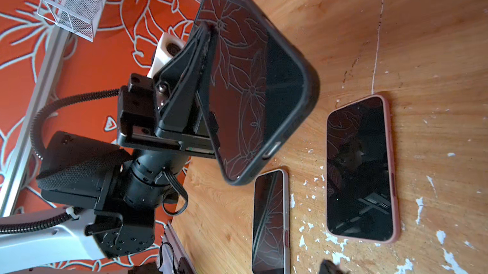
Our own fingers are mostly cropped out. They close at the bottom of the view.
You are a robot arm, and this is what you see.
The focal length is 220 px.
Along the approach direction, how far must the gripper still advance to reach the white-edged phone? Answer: For the fingertips to be even with the white-edged phone, the arm must advance 18.4 centimetres.
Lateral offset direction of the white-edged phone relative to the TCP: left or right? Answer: To center on the white-edged phone, the arm must translate right.
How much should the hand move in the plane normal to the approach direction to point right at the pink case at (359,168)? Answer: The sideways and vertical offset from the gripper's axis to the pink case at (359,168) is 13.7 centimetres to the right and 4.0 centimetres down.
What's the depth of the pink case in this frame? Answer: The range from the camera to the pink case is 24.2 centimetres.
